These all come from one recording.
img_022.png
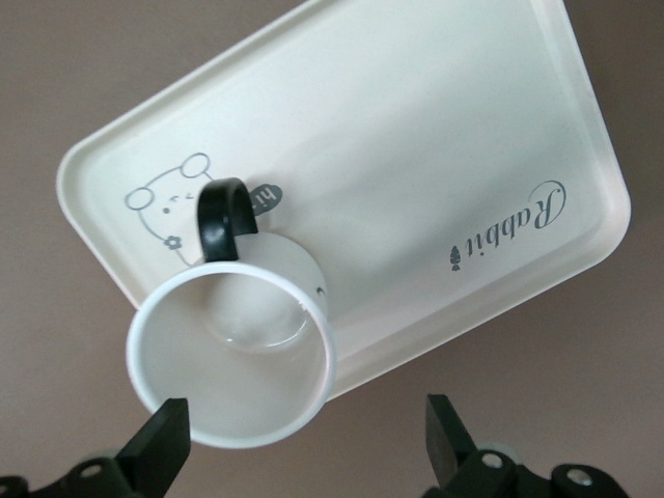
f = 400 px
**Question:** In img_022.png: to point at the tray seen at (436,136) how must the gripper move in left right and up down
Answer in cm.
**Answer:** 7.2 centimetres to the right and 12.6 centimetres up to line up with the tray seen at (436,136).

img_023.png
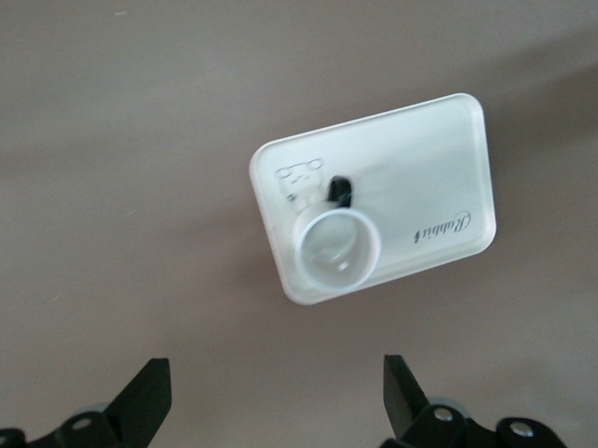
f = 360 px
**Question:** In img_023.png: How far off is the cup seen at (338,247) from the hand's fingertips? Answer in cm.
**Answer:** 33.1 centimetres, roughly.

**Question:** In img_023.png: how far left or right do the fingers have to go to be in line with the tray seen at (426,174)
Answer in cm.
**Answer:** For the tray seen at (426,174): 17.6 centimetres to the right.

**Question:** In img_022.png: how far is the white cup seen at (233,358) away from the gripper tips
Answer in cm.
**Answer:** approx 10.7 centimetres

